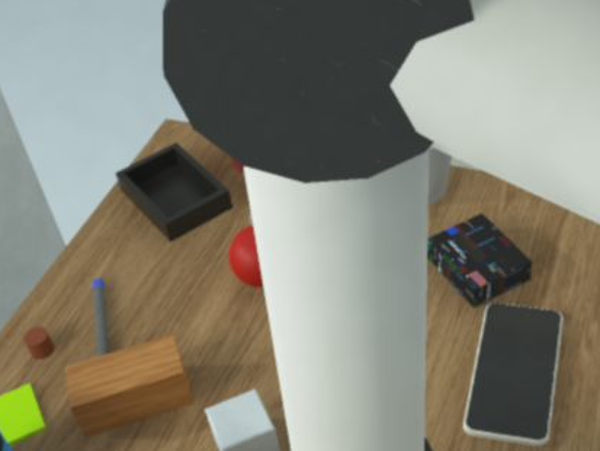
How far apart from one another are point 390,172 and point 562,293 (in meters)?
0.59

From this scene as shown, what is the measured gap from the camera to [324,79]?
12.52 inches

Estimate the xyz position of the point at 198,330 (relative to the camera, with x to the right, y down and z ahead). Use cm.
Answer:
(-10.1, 10.5, 93.4)

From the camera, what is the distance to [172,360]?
84.9 centimetres

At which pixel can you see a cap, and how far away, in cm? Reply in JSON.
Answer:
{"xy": [38, 342], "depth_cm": 91.8}

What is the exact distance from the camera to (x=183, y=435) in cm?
84.4

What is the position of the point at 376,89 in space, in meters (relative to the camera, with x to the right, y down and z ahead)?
(0.026, -0.046, 0.320)

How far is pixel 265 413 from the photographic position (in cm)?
79.3

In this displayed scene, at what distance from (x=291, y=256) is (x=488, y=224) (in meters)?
0.58

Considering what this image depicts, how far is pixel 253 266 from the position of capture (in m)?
0.93

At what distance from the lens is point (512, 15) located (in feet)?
0.98

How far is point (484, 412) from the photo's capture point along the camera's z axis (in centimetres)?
81.3

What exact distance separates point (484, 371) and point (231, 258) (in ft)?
0.90

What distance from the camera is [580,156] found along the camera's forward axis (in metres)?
0.30

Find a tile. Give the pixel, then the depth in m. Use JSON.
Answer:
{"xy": [16, 413], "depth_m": 0.880}

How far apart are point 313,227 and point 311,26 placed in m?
0.11
